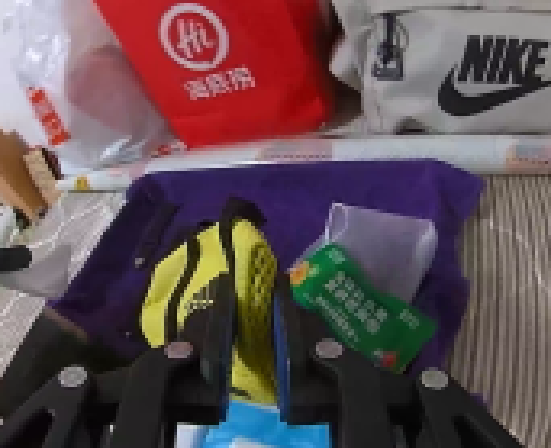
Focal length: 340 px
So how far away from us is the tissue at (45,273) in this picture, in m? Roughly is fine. The camera is 0.22 m from the tissue at (45,273).
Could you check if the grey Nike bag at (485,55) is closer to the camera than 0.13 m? No
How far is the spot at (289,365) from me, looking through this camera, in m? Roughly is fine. I'd say 0.07 m.
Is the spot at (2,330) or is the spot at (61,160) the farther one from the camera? The spot at (61,160) is more distant.
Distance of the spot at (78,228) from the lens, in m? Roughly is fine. It's roughly 0.46 m from the lens.
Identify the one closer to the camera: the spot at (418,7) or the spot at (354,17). The nearer one is the spot at (418,7).
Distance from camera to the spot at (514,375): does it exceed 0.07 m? Yes
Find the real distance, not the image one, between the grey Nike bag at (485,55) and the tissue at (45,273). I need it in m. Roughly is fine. Best guess: 0.40 m.
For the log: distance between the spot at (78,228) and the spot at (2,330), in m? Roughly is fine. They're about 0.20 m apart.
